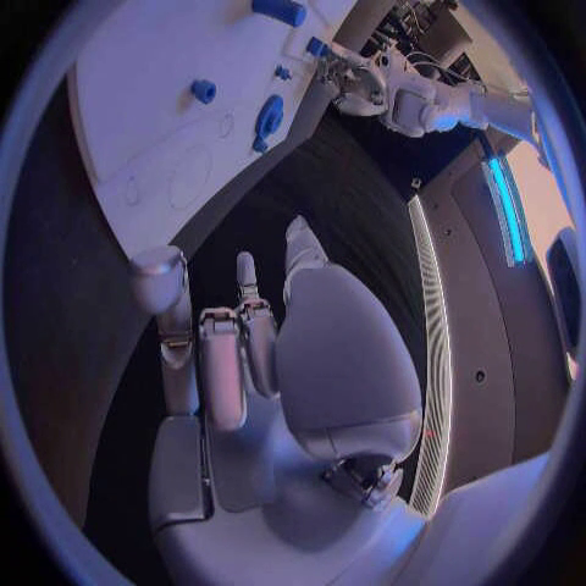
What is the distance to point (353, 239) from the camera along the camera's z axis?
103.9 cm

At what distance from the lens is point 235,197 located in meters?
0.313

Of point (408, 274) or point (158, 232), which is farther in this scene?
point (408, 274)

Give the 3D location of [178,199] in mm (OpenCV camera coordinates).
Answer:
(-117, -80, 143)

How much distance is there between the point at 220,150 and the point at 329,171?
1355mm

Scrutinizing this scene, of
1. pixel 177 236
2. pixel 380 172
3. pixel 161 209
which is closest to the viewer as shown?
pixel 161 209

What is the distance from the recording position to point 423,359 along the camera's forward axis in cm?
100.2

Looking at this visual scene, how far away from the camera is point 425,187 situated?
1.945 meters

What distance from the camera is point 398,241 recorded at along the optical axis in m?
1.393

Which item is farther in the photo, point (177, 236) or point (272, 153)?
point (272, 153)

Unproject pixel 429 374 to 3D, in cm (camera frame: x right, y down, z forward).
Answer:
(108.5, 50.4, 92.6)

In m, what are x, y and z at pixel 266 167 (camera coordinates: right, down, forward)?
(-0.056, -0.264, 0.386)

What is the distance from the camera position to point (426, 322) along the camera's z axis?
113.3 centimetres

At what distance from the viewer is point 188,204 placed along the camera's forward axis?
0.165 meters

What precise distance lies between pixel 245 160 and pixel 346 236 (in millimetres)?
905

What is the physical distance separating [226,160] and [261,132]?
0.069m

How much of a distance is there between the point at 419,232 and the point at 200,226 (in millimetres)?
2403

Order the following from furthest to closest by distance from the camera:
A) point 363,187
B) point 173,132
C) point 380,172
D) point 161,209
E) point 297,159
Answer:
point 380,172
point 363,187
point 297,159
point 161,209
point 173,132

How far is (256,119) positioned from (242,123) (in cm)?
3.5

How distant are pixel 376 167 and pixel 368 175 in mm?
622

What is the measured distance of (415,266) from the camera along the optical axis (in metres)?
1.407

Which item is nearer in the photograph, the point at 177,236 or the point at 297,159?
the point at 177,236

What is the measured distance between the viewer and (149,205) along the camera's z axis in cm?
10.6
